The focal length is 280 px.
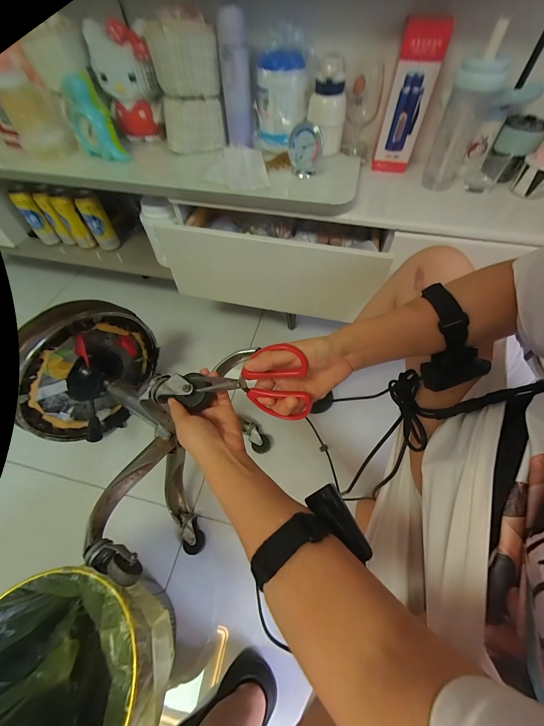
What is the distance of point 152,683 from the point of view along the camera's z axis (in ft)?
1.171

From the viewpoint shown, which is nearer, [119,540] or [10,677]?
[10,677]

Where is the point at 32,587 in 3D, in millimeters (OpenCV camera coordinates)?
(-335, 315, 391)

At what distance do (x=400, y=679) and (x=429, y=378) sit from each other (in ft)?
0.854

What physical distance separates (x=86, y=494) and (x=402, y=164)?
1126 mm

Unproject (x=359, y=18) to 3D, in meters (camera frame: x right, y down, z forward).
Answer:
(0.162, -0.640, 0.518)

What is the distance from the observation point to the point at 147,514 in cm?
63.6

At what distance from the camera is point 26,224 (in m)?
0.875

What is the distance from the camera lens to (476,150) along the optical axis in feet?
2.104

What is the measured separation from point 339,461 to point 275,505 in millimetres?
530

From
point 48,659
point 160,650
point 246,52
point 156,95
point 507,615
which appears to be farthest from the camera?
point 156,95

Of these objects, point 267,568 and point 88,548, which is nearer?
point 267,568

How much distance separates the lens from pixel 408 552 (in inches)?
14.32

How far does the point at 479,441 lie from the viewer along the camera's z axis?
0.261m

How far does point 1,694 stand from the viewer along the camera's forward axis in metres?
0.379

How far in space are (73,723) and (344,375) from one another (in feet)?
2.151

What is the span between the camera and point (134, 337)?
69.5cm

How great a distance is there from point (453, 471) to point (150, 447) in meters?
0.477

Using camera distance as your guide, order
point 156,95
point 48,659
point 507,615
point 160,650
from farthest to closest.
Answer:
point 156,95 → point 48,659 → point 160,650 → point 507,615

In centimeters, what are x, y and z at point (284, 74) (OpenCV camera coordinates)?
(2.5, -59.1, 57.0)

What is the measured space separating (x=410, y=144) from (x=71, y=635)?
3.975ft

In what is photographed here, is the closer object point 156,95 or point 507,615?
point 507,615

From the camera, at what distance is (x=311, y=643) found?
17.0 cm
